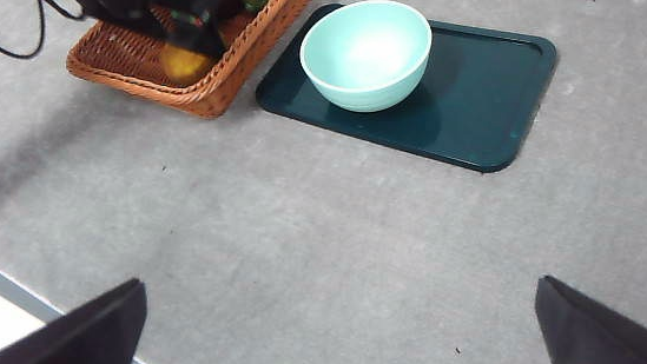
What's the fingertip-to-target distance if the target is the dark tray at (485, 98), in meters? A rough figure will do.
Close to 0.40 meters.
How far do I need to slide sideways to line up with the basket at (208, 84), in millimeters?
Maybe 121 millimeters left.
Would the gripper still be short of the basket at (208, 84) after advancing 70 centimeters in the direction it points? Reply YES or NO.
NO
